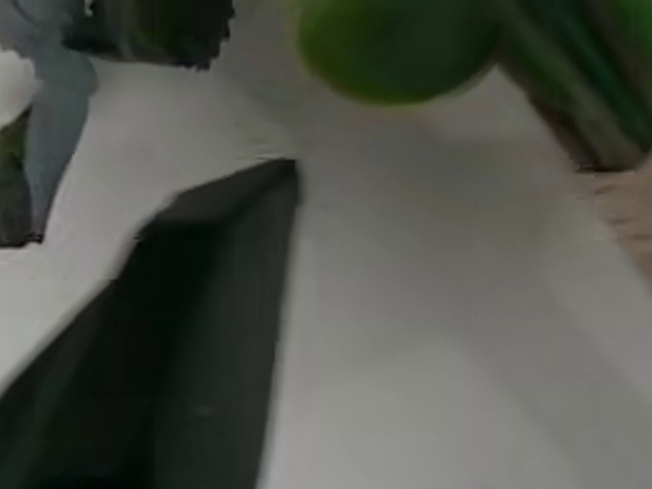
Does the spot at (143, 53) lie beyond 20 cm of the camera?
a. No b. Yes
a.
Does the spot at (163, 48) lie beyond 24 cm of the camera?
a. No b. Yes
a.
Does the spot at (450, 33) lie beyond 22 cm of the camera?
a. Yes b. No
b.
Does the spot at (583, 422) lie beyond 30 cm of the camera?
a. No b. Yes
a.
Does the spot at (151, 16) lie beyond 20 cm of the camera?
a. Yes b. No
b.
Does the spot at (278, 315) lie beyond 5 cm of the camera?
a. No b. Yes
b.
